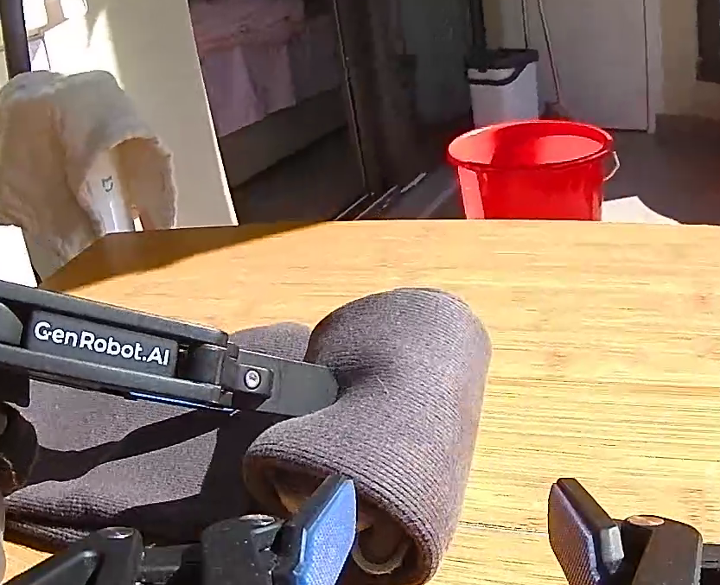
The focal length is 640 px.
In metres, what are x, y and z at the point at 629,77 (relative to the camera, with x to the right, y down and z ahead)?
(0.965, -0.811, 2.119)

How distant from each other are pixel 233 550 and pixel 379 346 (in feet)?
0.41

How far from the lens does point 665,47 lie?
2024mm

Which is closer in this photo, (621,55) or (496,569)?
(496,569)

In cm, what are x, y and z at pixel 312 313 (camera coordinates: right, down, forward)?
(-2.8, 1.2, 37.2)

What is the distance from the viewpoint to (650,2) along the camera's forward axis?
196.6 centimetres

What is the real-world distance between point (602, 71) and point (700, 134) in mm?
430

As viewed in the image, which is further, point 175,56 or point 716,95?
point 716,95

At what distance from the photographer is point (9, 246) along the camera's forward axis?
77.6 centimetres

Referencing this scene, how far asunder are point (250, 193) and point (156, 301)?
168.6 cm

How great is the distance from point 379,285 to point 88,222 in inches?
13.73

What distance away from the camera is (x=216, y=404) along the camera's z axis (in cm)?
15.7

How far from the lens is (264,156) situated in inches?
83.28

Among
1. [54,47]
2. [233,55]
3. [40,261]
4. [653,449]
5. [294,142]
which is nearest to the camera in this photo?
[653,449]

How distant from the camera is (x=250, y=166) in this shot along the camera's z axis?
2073 millimetres

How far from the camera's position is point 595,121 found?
88.03 inches

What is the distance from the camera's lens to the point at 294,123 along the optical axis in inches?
87.28

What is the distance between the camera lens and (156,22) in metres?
0.93

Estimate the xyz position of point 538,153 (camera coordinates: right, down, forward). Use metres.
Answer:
(0.391, -0.314, 1.367)

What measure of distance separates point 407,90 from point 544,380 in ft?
5.78

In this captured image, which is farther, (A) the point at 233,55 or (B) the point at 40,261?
(A) the point at 233,55

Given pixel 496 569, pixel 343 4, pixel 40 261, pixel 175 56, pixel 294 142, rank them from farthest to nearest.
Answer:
pixel 294 142, pixel 343 4, pixel 175 56, pixel 40 261, pixel 496 569

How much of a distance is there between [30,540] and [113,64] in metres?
0.81
